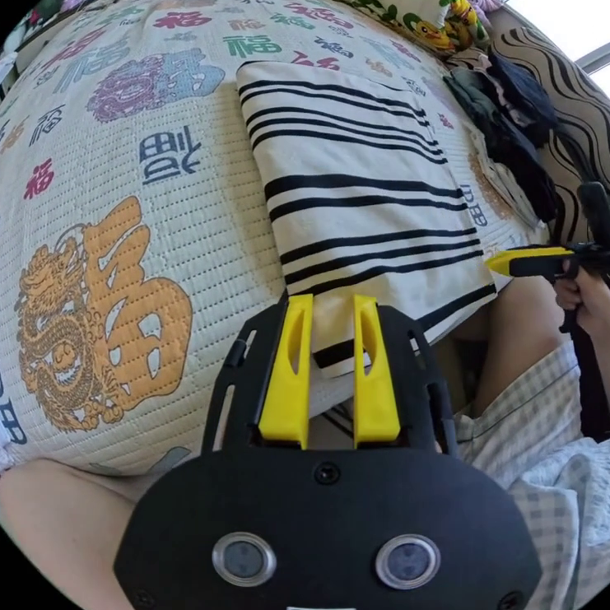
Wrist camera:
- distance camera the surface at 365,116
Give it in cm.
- Maybe 22.2 cm.
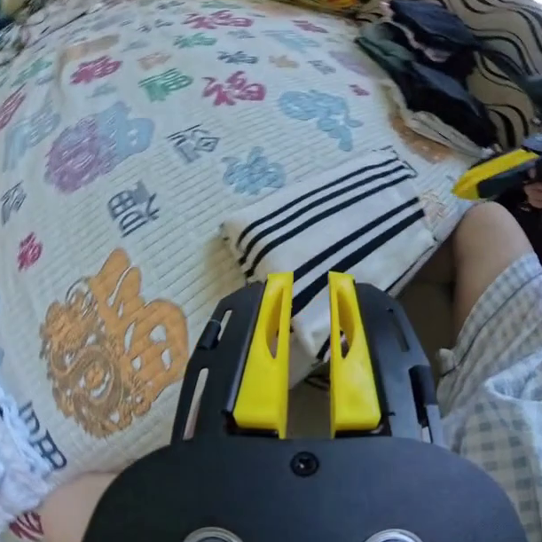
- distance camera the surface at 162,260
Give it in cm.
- Maybe 28.5 cm.
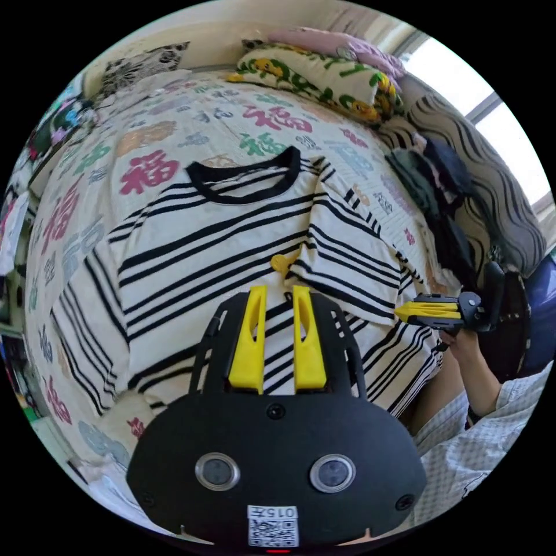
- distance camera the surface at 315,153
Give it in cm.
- Maybe 31.9 cm.
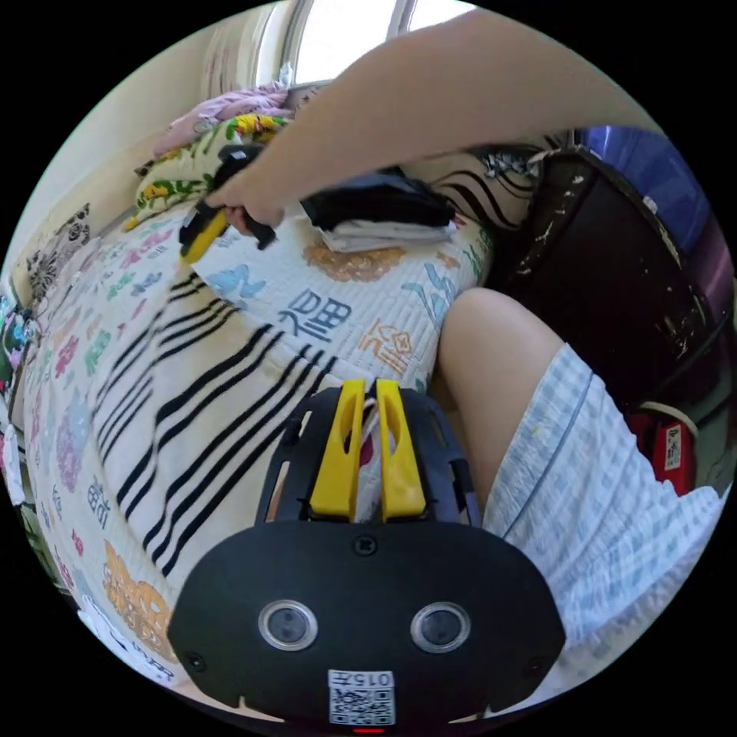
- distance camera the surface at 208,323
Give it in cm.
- Maybe 24.1 cm.
